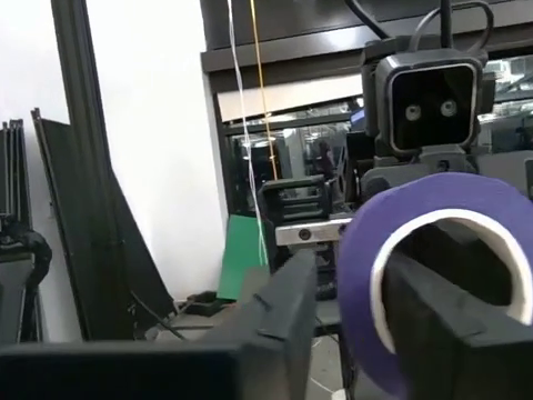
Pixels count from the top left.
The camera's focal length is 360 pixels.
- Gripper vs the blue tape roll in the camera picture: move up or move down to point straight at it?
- up
